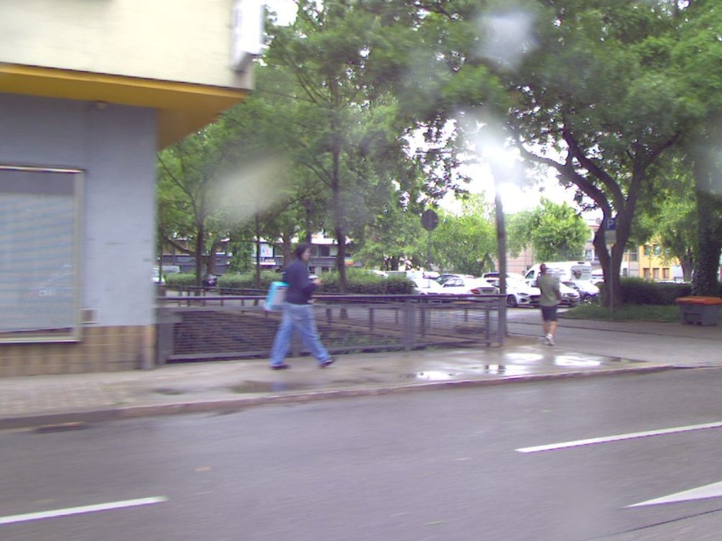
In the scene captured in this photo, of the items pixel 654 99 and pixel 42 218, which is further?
pixel 654 99

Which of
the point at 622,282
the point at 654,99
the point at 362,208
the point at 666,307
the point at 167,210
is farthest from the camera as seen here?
the point at 362,208

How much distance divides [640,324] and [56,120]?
56.4 ft

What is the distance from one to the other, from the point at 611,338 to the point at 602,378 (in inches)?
223

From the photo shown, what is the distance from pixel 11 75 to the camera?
901 centimetres

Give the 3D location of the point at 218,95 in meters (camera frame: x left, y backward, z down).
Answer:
(1.98, -9.92, -2.36)

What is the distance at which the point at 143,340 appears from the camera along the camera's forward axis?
10.3 m

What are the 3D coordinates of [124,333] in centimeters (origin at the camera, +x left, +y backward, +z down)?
(336, -1021, 86)

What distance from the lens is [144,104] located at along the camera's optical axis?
10.3 meters

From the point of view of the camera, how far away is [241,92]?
9.84 meters

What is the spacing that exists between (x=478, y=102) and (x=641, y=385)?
17.1 ft

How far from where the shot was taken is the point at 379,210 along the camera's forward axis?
180ft

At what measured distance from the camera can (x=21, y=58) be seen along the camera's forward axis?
28.8ft

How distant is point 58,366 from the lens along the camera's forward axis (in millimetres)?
9872

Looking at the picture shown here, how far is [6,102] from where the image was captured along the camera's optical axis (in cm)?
958

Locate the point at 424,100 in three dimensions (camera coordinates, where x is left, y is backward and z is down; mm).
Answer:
(-1163, -12784, -2986)

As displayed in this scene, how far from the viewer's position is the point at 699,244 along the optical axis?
1151 inches

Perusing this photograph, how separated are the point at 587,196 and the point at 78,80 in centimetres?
2410

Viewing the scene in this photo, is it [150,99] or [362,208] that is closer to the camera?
[150,99]

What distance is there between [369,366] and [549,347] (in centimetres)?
455

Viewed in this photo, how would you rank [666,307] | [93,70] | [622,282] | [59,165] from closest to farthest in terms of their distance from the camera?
[93,70]
[59,165]
[666,307]
[622,282]

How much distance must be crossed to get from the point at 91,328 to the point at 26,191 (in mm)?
1989
